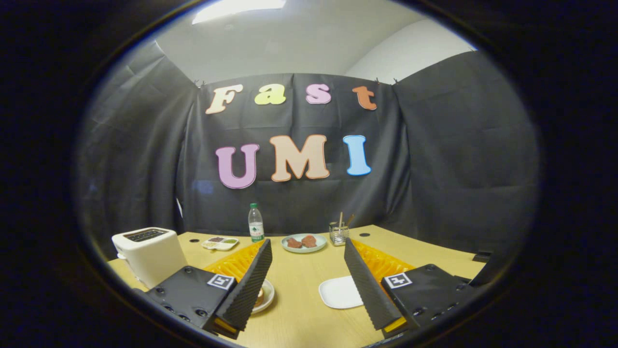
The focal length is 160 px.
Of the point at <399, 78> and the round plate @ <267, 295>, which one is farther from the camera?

the point at <399, 78>

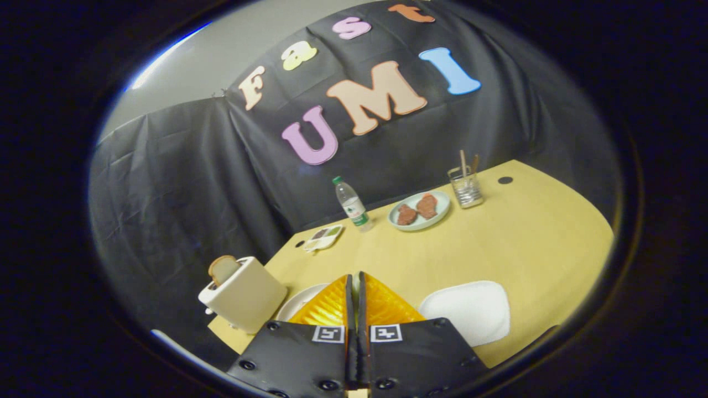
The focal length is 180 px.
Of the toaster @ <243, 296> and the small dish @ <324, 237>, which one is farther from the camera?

the small dish

